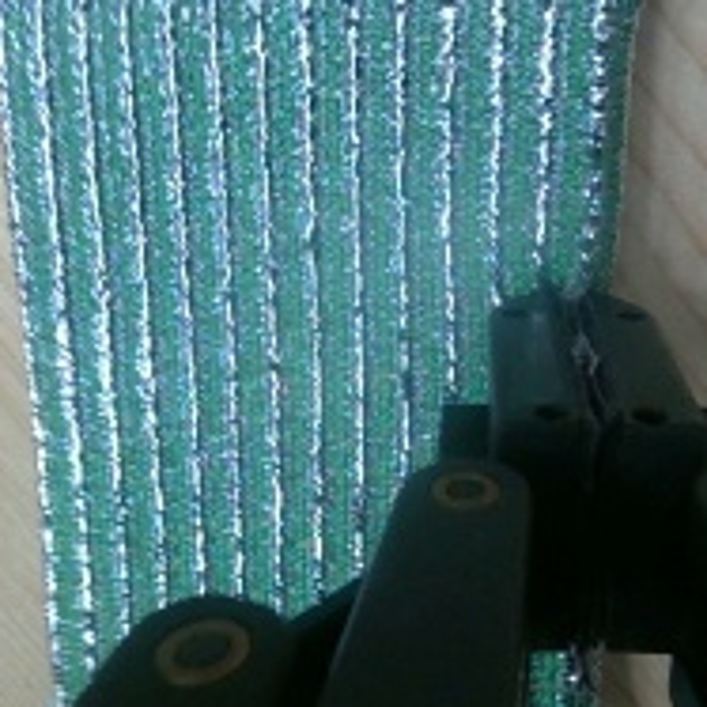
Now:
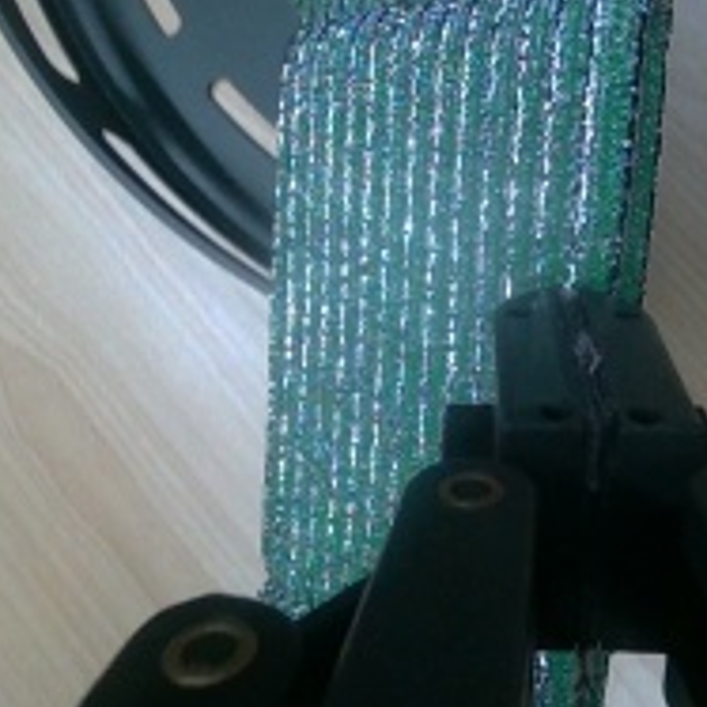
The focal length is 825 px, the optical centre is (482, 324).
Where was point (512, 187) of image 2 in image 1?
moved
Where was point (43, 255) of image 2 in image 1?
out of view
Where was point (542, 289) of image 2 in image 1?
moved
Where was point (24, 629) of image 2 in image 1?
out of view
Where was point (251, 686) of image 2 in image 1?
on the gripper
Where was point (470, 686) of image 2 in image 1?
on the gripper
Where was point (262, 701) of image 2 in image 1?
on the gripper
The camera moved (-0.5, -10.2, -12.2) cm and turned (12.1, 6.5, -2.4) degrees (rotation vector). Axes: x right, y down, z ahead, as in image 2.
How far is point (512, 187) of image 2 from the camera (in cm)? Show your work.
Same point in image 1: it moved, so can't triangulate
Depth by eye ≈ 13.7 cm
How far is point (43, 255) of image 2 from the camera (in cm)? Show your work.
Same point in image 1: out of view, so can't triangulate
Depth by eye ≈ 26.3 cm
